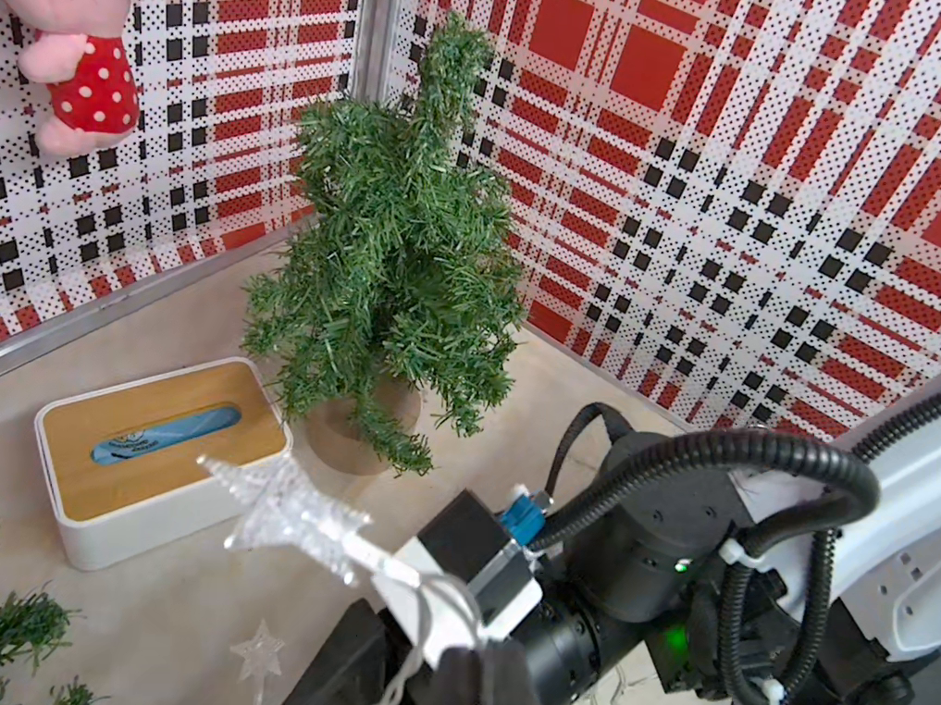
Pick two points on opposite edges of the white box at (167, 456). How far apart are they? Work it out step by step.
True size ≈ 13.5 cm
Edge pixels: (147, 377), (187, 535)
Size in the image = √((187 − 147)² + (535 − 377)²) = 163 px
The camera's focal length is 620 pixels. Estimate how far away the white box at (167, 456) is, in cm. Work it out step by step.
Distance = focal length × true size ÷ size in the image = 620 × 13.5 ÷ 163 = 51.3 cm
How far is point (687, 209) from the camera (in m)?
0.754
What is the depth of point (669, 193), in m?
0.757
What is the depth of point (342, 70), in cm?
87.8
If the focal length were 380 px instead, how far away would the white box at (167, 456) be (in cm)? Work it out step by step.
Distance = focal length × true size ÷ size in the image = 380 × 13.5 ÷ 163 = 31.5 cm
